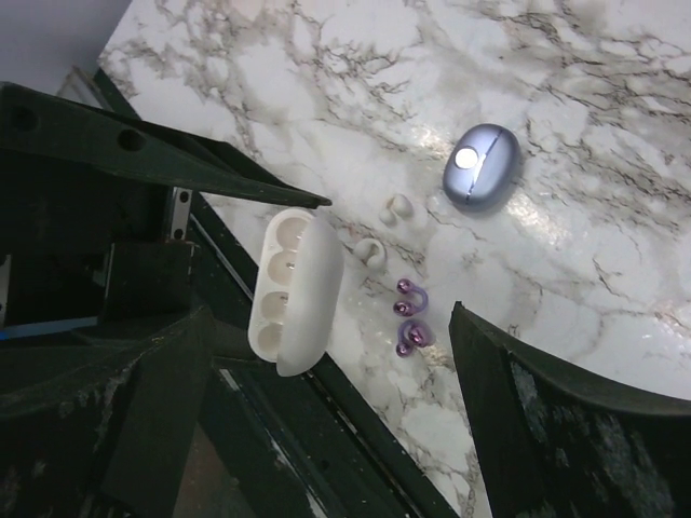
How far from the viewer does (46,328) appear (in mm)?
187

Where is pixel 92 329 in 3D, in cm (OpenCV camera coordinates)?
(-11.1, 3.0, 18.2)

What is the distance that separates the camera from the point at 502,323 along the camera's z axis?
0.307 m

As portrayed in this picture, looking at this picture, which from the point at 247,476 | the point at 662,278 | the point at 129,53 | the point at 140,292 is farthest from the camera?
the point at 129,53

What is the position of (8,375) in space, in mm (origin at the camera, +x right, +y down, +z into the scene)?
(-126, 42, 154)

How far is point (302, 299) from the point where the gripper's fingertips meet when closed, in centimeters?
2.2

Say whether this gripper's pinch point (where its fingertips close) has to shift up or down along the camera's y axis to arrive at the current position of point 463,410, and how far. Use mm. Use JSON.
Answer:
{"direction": "down", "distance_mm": 91}

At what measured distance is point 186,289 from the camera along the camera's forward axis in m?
0.229

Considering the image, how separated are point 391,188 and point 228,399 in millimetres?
253

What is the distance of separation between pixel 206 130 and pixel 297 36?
0.458 ft

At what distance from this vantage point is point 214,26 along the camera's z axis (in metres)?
0.478

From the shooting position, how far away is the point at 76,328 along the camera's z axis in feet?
0.585

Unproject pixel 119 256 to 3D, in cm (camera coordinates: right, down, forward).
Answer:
(-10.5, -0.2, 19.4)

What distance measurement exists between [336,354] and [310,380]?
38mm

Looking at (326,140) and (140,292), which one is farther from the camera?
(326,140)

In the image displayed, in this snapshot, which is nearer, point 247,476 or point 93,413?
point 93,413

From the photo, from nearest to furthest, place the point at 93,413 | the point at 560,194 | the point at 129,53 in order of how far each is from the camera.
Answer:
the point at 93,413 → the point at 560,194 → the point at 129,53

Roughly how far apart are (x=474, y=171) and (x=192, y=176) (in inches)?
8.01

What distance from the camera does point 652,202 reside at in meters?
0.273

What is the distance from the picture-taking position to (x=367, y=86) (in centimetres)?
37.9

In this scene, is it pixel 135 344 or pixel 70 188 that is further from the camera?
pixel 70 188

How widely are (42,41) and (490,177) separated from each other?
0.611 meters

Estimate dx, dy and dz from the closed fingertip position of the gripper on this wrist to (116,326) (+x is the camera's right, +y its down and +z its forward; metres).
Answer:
(-0.099, 0.010, 0.041)

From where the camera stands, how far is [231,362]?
7.23 inches

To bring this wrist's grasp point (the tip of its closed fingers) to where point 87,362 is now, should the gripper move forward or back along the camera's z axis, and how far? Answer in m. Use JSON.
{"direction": "forward", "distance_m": 0.019}

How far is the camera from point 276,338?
0.588 ft

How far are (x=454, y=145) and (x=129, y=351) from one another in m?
0.294
